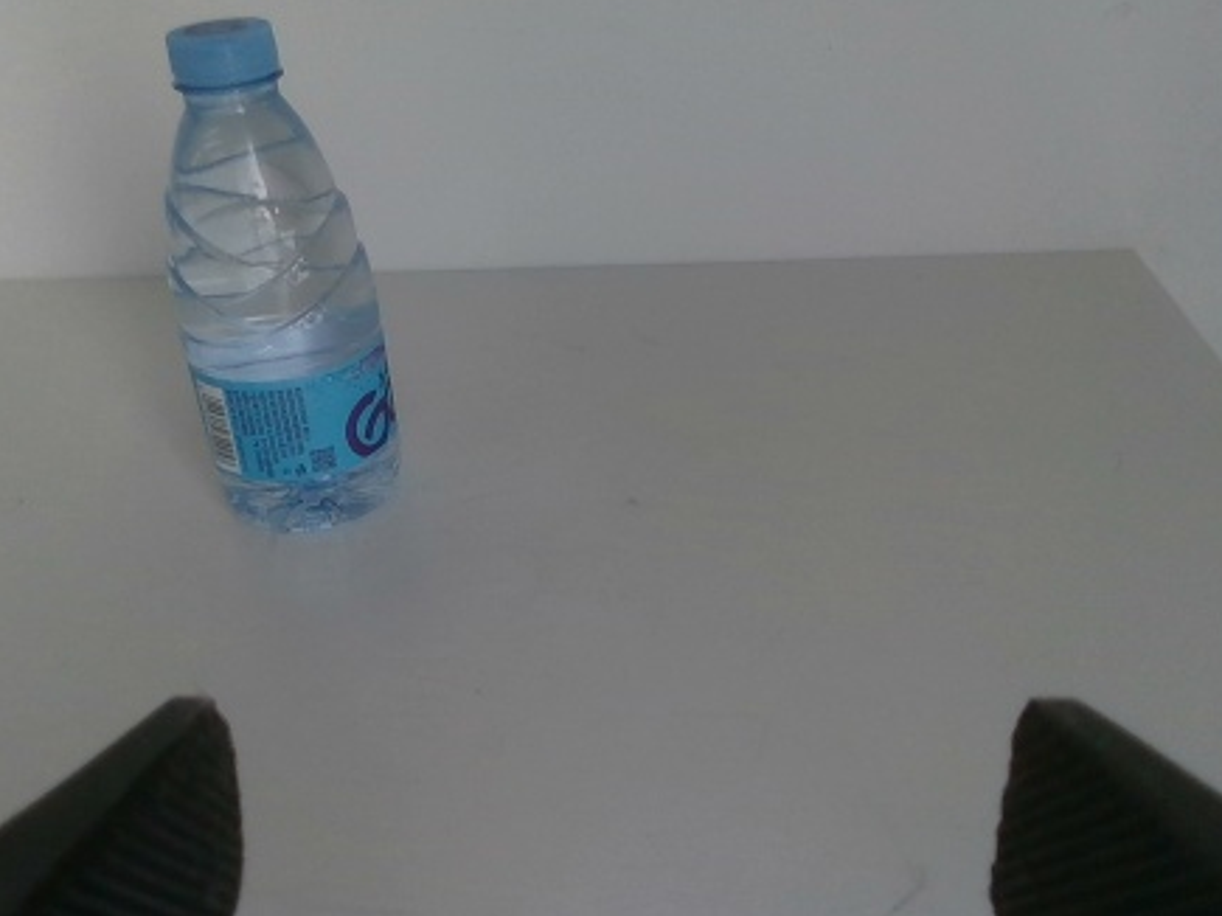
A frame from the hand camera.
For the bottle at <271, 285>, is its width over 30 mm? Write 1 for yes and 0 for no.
1
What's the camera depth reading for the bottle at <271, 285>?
379 mm
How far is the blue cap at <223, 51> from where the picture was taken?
357 mm
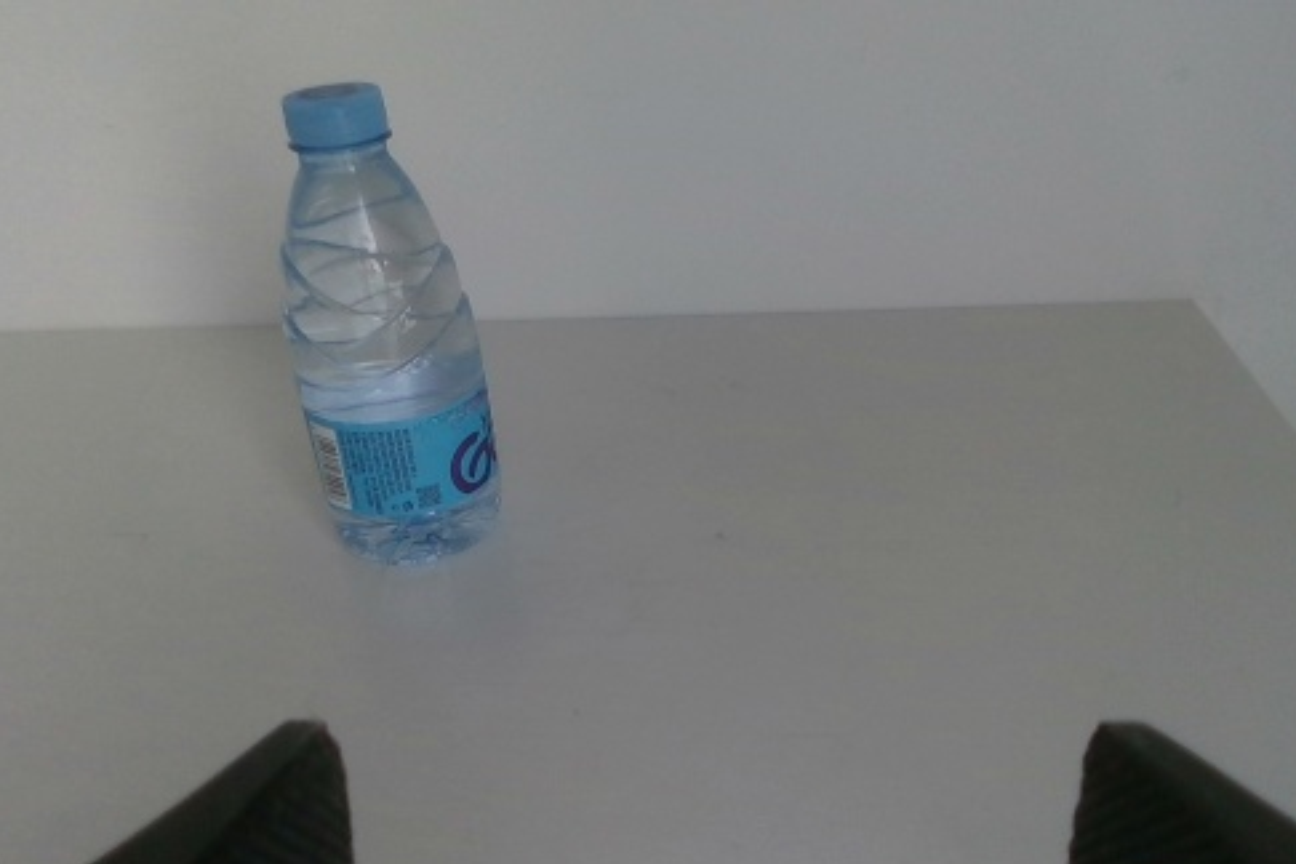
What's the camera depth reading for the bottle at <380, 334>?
387 mm
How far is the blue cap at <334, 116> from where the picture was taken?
366 mm
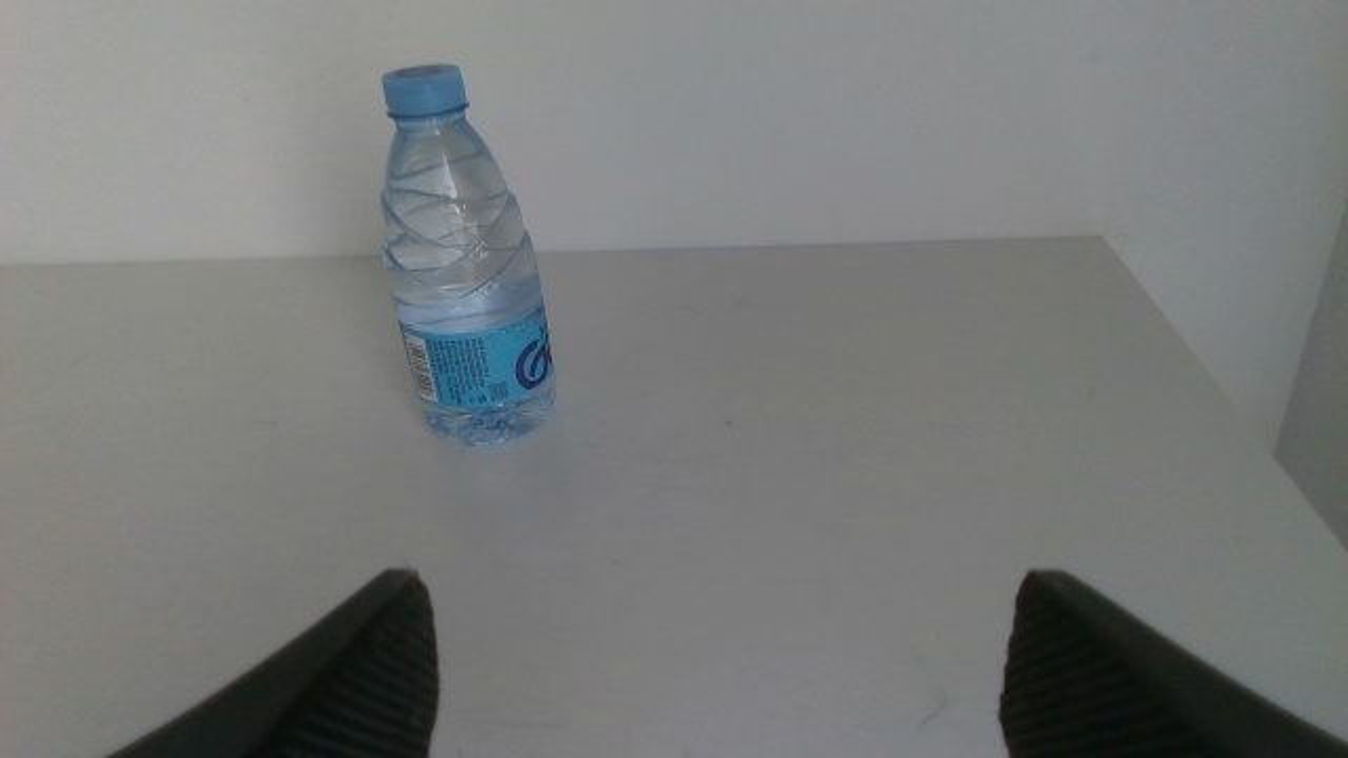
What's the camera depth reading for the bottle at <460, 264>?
387 mm
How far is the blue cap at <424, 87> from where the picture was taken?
365 mm
